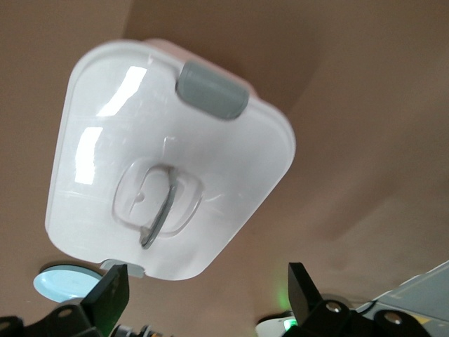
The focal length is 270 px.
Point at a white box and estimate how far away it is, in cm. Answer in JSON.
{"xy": [210, 147], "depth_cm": 28.1}
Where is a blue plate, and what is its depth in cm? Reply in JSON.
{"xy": [59, 283], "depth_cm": 70.3}
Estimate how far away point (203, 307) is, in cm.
82.7
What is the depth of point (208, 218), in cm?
35.4
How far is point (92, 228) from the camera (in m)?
0.356
